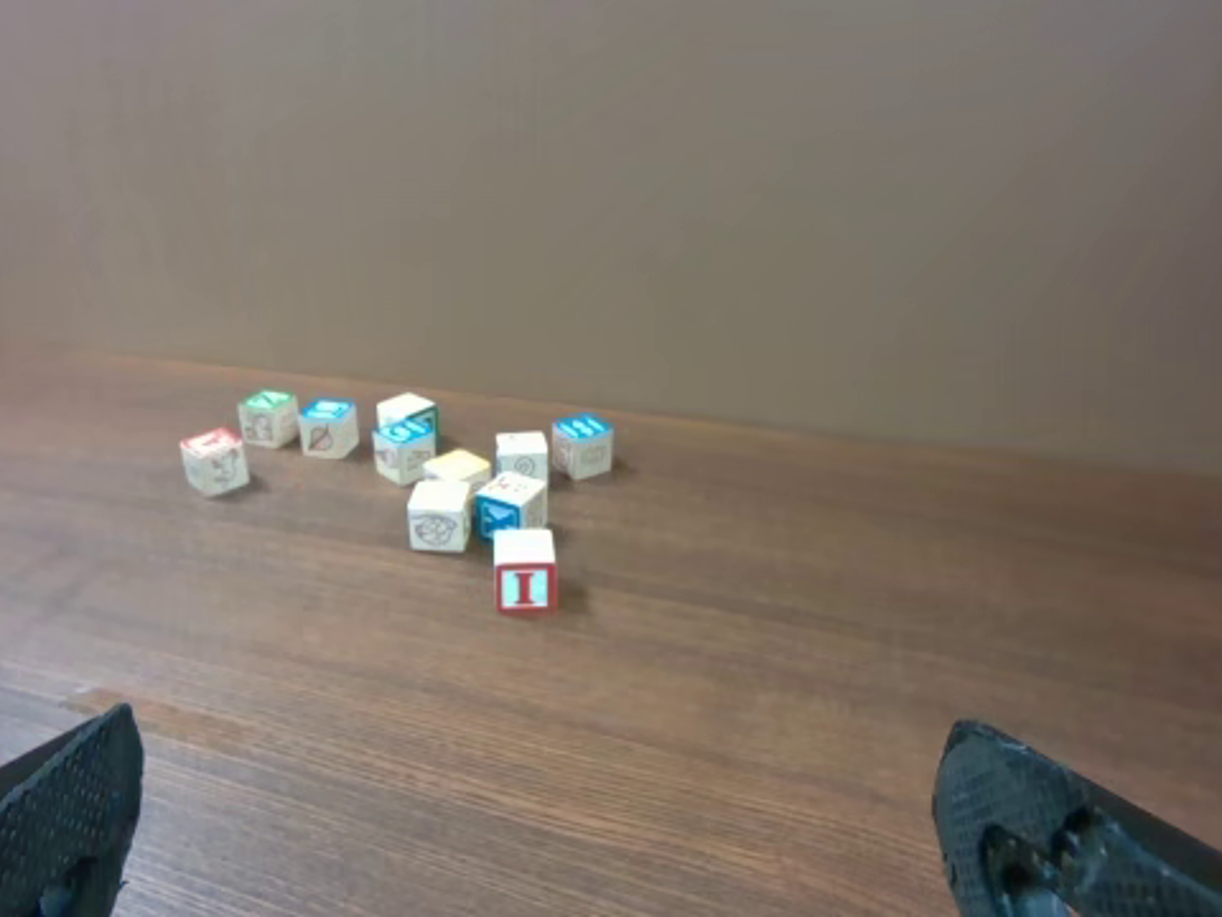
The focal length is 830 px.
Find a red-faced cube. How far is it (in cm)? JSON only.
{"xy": [523, 561], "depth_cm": 40.2}
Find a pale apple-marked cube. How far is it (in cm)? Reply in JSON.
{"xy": [217, 457], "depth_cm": 51.5}
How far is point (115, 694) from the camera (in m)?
0.360
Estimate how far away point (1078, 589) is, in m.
0.427
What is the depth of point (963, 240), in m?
0.524
